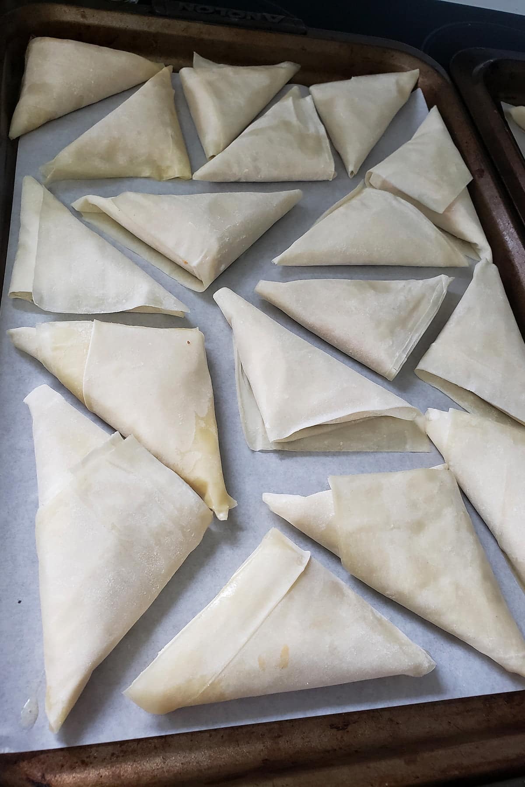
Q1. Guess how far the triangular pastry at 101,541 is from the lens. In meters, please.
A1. 0.33 m

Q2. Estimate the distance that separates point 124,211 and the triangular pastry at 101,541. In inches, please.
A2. 7 in

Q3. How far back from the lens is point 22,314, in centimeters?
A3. 39 cm

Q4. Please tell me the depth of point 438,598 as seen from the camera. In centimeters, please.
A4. 34 cm

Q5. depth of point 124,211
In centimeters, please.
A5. 42 cm

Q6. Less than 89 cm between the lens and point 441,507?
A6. Yep

